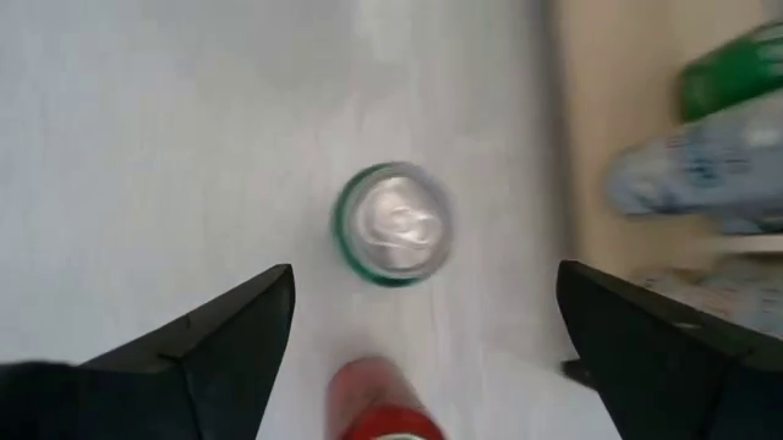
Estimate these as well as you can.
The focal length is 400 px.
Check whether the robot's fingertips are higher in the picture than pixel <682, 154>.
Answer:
No.
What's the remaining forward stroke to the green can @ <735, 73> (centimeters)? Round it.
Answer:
The along-axis distance from the fingertips to the green can @ <735, 73> works out to 19 cm.
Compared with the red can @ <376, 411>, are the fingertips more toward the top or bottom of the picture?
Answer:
The fingertips are closer to the top edge than the red can @ <376, 411>.
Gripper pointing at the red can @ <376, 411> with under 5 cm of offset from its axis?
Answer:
no
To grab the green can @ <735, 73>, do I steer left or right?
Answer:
For alignment with the green can @ <735, 73>, the direction of travel is right.
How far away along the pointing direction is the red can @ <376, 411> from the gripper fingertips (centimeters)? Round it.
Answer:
For the fingertips to be even with the red can @ <376, 411>, the arm must advance 6 cm.
